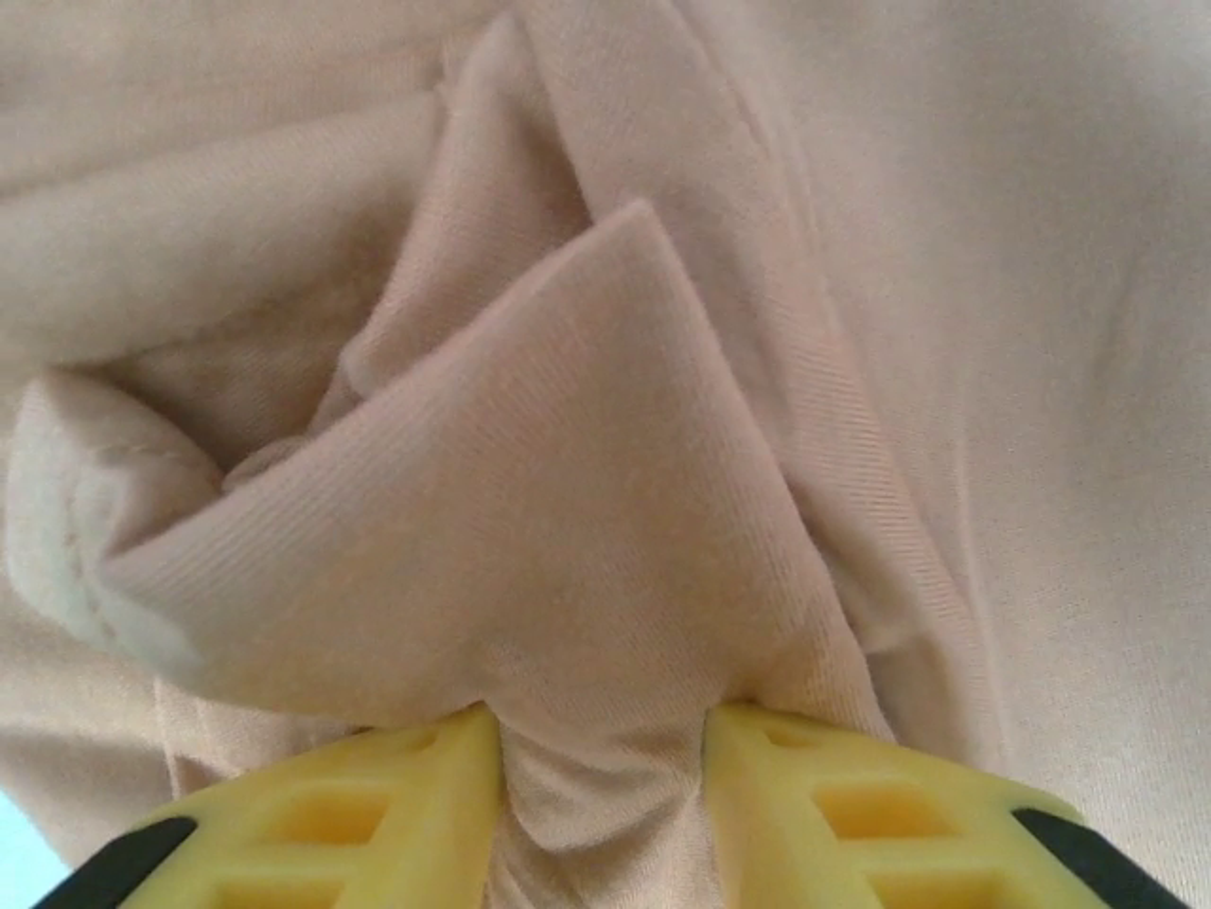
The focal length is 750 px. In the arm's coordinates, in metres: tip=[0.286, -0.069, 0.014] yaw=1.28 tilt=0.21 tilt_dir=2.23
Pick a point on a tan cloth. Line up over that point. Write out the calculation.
Tan cloth: at (771, 377)
Where the gripper would land: (600, 738)
Offset right in the image ≈ 0.019 m
Offset up in the image ≈ 0.045 m
Image right, in the arm's axes = (cos(yaw), sin(yaw)) = (cos(1.28), sin(1.28)) = (0.287, 0.958)
Image up, in the arm's axes = (-sin(yaw), cos(yaw)) = (-0.958, 0.287)
Move = offset right × image right + offset up × image up = 0.019 × (0.287, 0.958) + 0.045 × (-0.958, 0.287) = (-0.038, 0.031) m
New position = tip + move = (0.286, -0.069) + (-0.038, 0.031) = (0.248, -0.038) m
Length of the move = √((-0.038)² + 0.031²) = 0.049 m
Lined up to begin with (within 0.02 m)? 0.049 ≥ 0.02, so no
